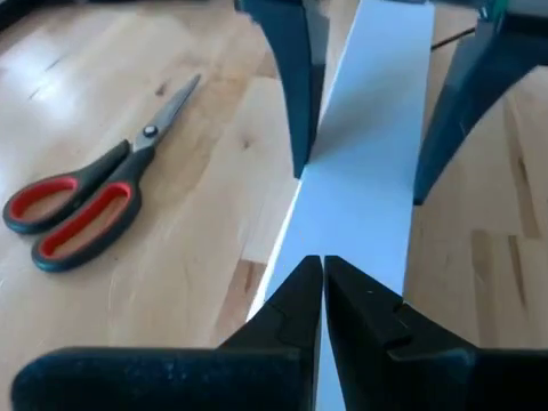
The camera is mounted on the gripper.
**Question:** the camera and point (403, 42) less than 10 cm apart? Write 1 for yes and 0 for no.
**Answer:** 0

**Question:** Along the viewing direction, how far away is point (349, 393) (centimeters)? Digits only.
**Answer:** 7.8

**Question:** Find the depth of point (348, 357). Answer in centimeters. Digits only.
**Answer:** 7.8

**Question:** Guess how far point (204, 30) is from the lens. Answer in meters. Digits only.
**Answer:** 0.384

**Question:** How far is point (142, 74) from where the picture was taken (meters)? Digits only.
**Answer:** 0.335

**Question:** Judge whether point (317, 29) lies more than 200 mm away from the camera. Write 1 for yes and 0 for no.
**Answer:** 0

